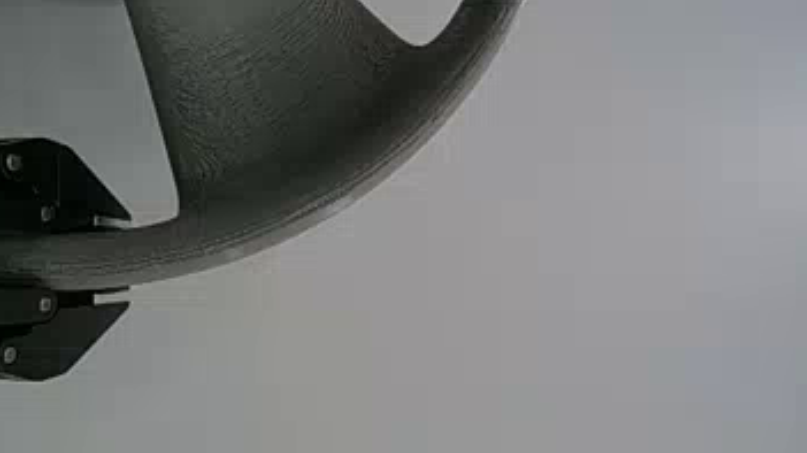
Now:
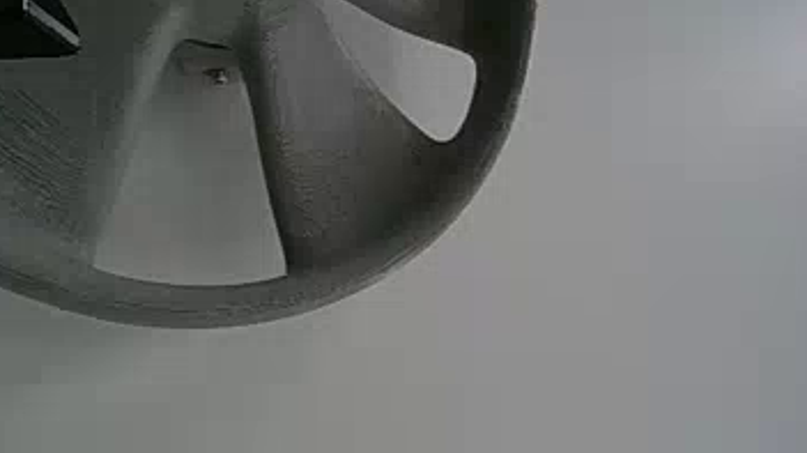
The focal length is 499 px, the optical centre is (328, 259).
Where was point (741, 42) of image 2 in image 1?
[772, 71]
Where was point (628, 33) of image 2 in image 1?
[640, 35]
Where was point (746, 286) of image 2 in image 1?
[727, 349]
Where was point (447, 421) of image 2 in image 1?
[338, 440]
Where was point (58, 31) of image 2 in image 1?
out of view
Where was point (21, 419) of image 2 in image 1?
out of view
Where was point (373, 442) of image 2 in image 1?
[244, 447]
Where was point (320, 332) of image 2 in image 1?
[204, 307]
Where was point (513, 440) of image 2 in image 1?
out of view
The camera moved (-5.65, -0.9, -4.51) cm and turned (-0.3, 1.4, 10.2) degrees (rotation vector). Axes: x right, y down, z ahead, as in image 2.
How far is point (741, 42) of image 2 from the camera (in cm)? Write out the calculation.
Match in image 1: (772, 71)
Lens distortion: small
With the camera's turn undone = (772, 71) rotated by (0.3, -1.4, -10.2) degrees = (712, -1)
Parallax in y = -1 − 42 = -43 px
Pixels from centre = -1 − 259 = -260 px
Depth = (focal length × move down − pixels from centre × move ahead) ÷ parallax = (499 × (-0.9) − (-260) × (-4.51)) ÷ (-43) = (-449.1 − 1172.6) ÷ (-43) = -1621.7 ÷ (-43) = 37.7 cm
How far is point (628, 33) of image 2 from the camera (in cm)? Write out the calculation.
Match in image 1: (640, 35)
Lens distortion: small
With the camera's turn undone = (640, 35) rotated by (0.3, -1.4, -10.2) degrees = (580, -15)
Parallax in x = 580 − 628 = -48 px
Pixels from centre = 580 − 328 = 252 px
Depth = (focal length × move right − pixels from centre × move ahead) ÷ parallax = (499 × (-5.65) − 252 × (-4.51)) ÷ (-48) = (-2819.35 − (-1136.52)) ÷ (-48) = -1682.83 ÷ (-48) = 35.1 cm
